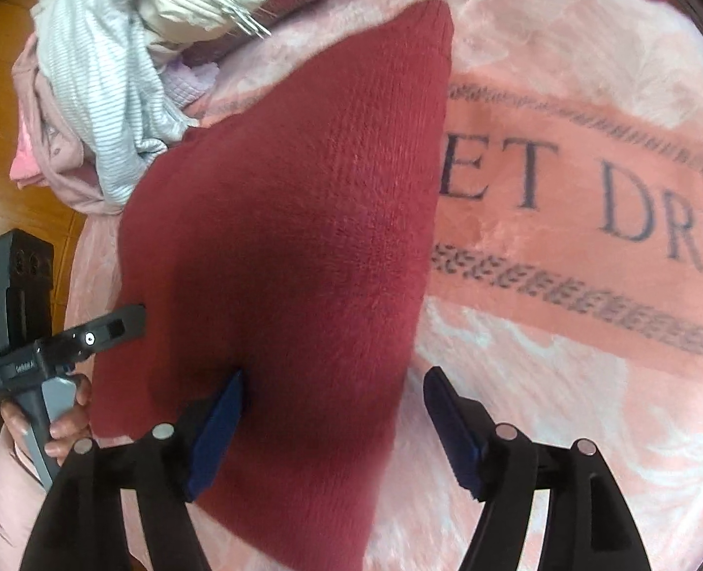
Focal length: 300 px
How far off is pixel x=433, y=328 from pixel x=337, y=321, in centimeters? 5.3
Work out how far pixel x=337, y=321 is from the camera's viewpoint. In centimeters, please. 10.3
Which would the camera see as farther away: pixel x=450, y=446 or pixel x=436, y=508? pixel x=436, y=508
